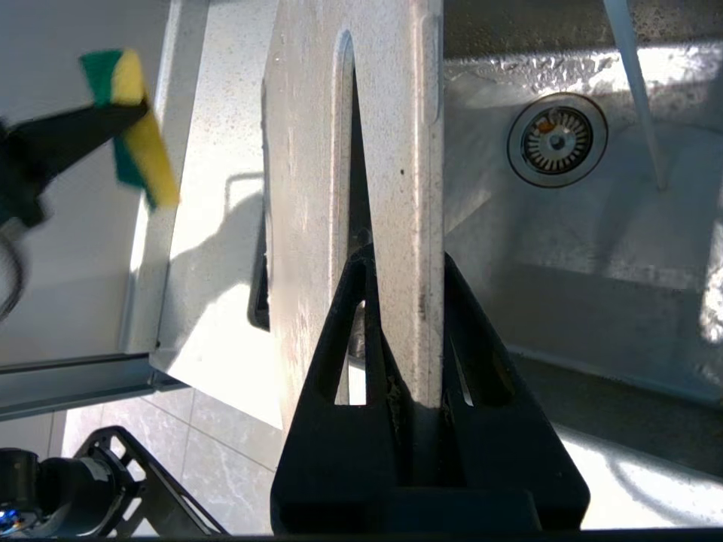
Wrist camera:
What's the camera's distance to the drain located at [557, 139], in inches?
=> Approximately 23.6 inches
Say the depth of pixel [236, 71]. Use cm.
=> Approximately 60.0 centimetres
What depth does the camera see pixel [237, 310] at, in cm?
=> Approximately 57.6 centimetres
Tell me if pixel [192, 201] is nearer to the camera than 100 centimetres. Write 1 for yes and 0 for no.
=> 1
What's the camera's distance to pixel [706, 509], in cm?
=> Approximately 35.8 centimetres
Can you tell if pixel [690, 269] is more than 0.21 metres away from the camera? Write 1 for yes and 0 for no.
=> 1
